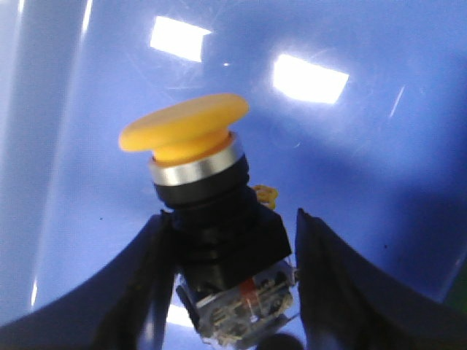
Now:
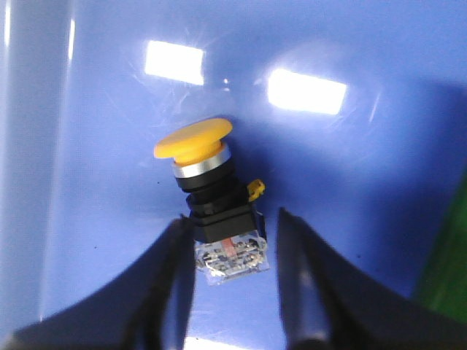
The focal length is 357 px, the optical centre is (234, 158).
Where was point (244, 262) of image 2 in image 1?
moved
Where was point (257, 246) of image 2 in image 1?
moved
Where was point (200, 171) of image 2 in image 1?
moved
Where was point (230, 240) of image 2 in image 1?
moved
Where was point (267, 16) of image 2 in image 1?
out of view
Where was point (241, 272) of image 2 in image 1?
moved
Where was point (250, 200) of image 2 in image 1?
moved
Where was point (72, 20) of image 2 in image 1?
out of view
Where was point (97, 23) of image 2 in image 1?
out of view
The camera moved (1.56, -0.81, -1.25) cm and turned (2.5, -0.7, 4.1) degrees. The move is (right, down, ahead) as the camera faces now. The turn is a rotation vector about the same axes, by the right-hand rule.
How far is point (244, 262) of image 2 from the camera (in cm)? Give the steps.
Match in image 1: it moved, so can't triangulate
Depth by eye ≈ 17.5 cm
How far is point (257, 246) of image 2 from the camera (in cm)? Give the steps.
Match in image 1: it moved, so can't triangulate
Depth by eye ≈ 17.2 cm
